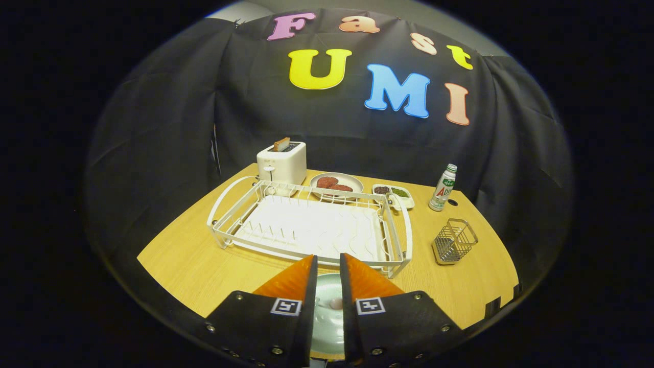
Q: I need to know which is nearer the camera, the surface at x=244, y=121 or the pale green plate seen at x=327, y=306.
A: The pale green plate seen at x=327, y=306 is nearer.
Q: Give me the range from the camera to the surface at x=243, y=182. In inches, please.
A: Somewhere near 25.4 inches.
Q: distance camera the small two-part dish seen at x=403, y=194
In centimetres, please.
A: Approximately 60.9 centimetres.
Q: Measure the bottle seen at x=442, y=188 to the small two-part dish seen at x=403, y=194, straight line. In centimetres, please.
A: Best guess: 15.8 centimetres.
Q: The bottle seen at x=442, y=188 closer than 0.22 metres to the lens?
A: no
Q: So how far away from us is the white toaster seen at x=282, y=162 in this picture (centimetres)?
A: It's about 46.8 centimetres away.
